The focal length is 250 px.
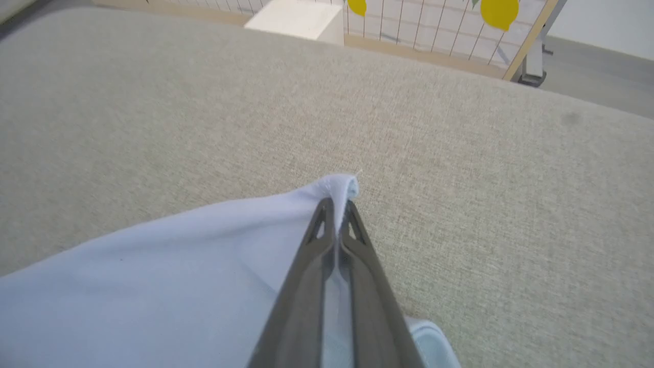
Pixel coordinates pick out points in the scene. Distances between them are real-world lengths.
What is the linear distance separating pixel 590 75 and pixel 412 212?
0.966 meters

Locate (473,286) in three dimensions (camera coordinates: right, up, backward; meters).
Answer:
(0.073, -0.052, -0.123)

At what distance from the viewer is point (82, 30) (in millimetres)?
306

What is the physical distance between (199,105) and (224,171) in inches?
3.03

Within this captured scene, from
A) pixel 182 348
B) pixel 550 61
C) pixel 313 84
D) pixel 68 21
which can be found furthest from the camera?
pixel 550 61

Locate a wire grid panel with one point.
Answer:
[434,30]

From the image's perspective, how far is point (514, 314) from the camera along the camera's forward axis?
116mm

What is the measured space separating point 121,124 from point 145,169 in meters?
0.061

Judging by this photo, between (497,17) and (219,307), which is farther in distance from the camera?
(497,17)

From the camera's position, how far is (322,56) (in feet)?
0.771

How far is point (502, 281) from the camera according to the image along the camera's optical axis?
0.124 meters

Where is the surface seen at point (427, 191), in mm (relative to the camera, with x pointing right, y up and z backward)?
(61, -6, -153)

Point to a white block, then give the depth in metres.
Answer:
(294,21), 0.674 metres

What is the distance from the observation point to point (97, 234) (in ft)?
0.496

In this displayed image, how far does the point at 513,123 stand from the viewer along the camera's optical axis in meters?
0.181

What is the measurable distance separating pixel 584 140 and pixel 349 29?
709 mm

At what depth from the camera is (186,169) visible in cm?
17.1

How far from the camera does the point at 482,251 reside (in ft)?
0.434

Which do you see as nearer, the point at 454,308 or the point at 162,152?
the point at 454,308
